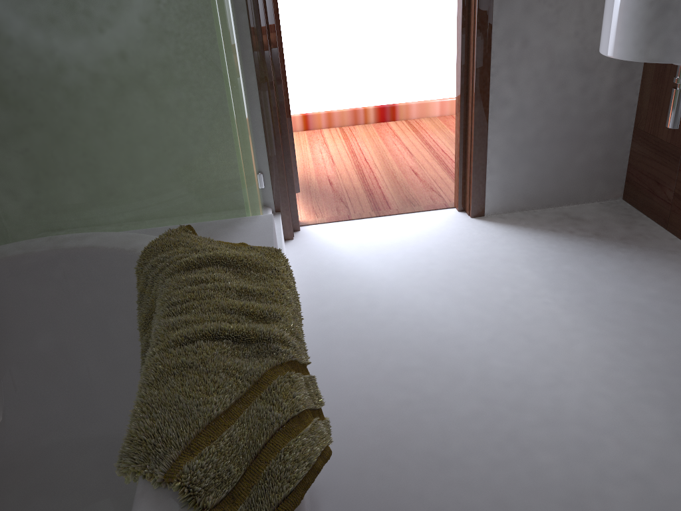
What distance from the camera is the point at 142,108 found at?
4.59ft

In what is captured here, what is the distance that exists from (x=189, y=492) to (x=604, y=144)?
2231mm

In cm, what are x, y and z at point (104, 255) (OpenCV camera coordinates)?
(-55, 0, 137)

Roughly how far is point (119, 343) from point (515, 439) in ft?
3.18

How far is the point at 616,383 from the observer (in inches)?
60.3

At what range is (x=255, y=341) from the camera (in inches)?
38.6

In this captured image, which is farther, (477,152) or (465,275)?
(477,152)

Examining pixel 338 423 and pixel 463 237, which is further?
pixel 463 237

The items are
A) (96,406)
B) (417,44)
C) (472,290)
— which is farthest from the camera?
(417,44)

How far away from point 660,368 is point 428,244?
3.12ft

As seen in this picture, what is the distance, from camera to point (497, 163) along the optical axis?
2382 millimetres

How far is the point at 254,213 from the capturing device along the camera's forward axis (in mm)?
1556

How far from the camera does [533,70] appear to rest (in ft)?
7.30

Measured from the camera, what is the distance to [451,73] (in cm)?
378

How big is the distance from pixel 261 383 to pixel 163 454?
192 mm

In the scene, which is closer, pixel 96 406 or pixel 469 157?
pixel 96 406

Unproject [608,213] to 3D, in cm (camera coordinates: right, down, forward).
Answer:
(110, -17, 242)

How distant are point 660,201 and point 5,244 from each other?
2211 mm

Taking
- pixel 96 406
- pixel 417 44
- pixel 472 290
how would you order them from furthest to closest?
pixel 417 44 > pixel 472 290 > pixel 96 406

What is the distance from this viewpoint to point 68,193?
147 cm

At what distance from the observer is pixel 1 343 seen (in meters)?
1.38

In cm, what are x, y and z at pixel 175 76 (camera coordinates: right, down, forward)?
(-38, -42, 137)

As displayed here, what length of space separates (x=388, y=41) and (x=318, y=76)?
0.48 meters
